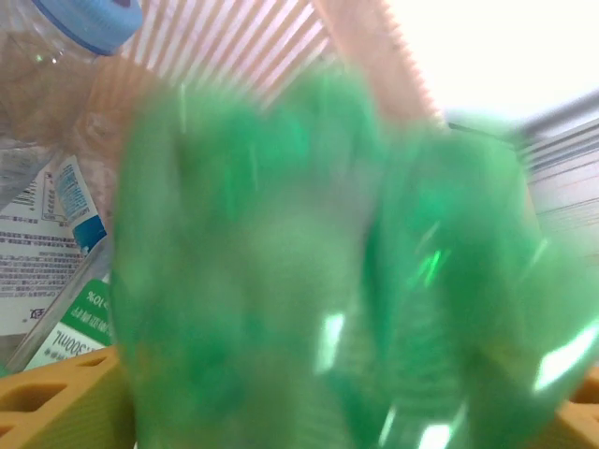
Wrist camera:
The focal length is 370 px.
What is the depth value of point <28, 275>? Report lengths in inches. Approx. 6.5 inches
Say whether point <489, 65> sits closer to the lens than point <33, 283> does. No
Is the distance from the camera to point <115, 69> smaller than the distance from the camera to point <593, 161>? Yes
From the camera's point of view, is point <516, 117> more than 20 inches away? Yes
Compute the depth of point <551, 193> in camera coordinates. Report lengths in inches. Approx. 31.4 inches
